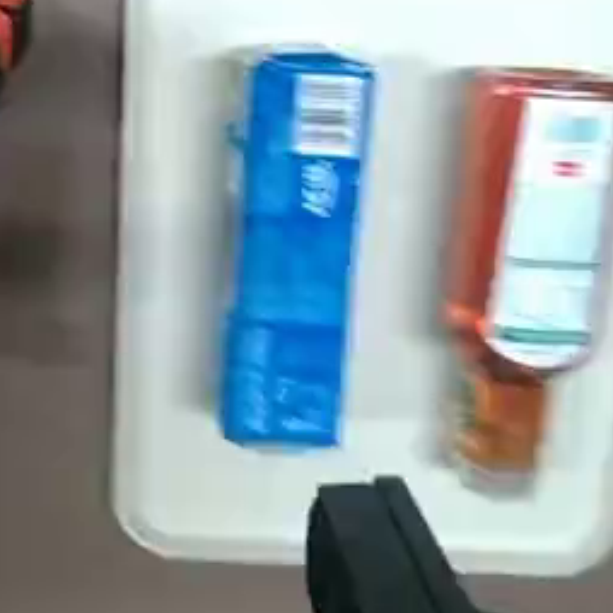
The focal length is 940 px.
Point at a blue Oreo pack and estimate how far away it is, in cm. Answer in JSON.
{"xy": [302, 126], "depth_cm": 39.3}
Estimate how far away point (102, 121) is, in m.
0.46
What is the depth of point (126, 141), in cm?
45.3
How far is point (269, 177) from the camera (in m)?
0.40
